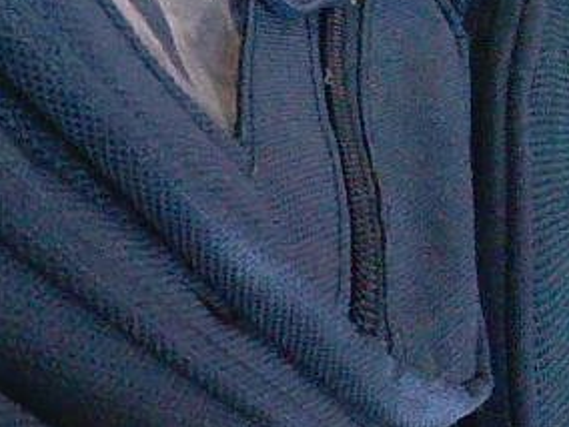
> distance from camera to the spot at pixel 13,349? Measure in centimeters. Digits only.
7.6
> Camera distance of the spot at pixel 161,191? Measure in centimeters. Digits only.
9.2
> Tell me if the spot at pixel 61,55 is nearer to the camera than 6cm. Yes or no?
No
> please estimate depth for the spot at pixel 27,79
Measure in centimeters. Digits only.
8.2
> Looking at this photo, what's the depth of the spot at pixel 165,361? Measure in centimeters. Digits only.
9.0
